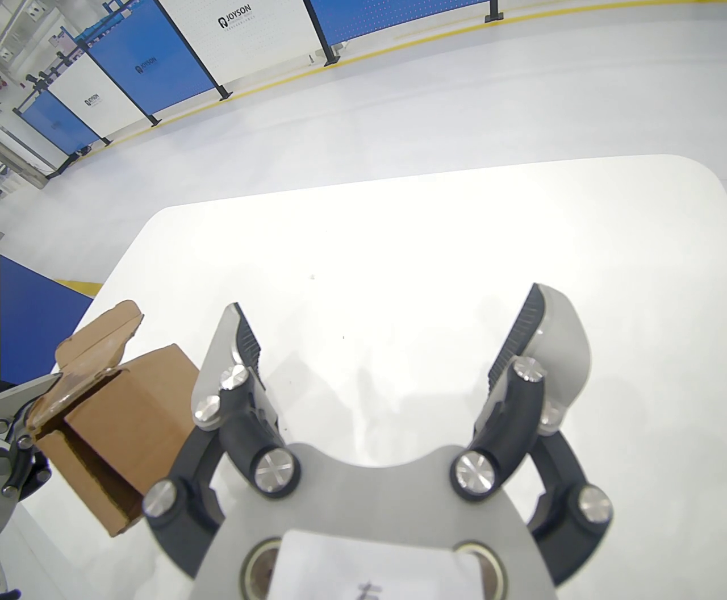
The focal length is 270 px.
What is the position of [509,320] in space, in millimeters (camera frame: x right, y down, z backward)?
(136, 32, -270)

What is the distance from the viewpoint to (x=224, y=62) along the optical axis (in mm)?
2828

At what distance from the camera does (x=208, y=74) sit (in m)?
2.939

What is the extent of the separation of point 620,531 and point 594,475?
38 millimetres

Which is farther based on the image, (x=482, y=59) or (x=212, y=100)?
(x=212, y=100)

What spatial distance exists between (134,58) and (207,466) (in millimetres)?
4743

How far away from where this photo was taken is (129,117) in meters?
3.449

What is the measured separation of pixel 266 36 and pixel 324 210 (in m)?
3.340

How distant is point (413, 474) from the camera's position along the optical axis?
57mm

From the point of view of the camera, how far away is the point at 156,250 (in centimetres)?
54.0

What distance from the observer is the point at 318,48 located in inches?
102.38

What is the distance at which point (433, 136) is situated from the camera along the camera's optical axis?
1.550 meters

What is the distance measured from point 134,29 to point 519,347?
457.1cm

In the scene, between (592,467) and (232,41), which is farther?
(232,41)

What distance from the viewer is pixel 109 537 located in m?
0.269

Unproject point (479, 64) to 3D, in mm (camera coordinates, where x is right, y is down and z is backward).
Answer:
(722, -1520, -1791)

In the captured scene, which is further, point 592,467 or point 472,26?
point 472,26

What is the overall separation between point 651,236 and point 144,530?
0.623 metres

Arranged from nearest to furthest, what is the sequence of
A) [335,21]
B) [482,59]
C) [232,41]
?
[482,59] → [335,21] → [232,41]

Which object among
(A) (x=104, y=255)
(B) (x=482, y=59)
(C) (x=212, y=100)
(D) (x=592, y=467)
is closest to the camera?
(D) (x=592, y=467)

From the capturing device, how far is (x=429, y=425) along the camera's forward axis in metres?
0.243

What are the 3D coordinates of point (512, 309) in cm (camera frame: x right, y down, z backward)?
(14.1, 2.2, -27.4)

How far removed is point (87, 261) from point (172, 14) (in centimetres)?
257.9
